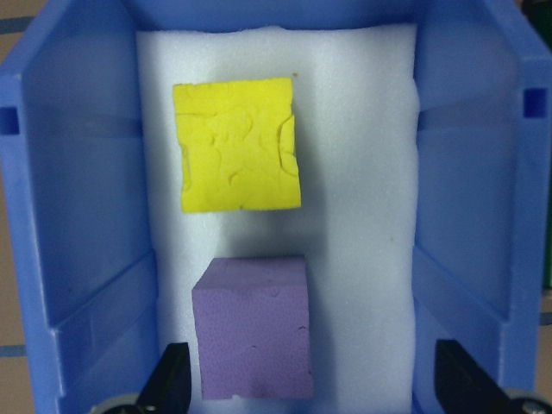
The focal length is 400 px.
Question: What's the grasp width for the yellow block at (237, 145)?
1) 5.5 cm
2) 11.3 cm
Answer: 1)

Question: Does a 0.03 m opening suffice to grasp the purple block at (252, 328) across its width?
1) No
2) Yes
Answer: 1)

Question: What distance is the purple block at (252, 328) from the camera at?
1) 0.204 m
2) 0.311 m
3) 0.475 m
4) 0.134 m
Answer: 1)

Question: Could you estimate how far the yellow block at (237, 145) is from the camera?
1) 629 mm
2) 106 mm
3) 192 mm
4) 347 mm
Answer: 3)

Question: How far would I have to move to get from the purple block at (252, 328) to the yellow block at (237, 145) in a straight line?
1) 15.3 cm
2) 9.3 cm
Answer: 2)

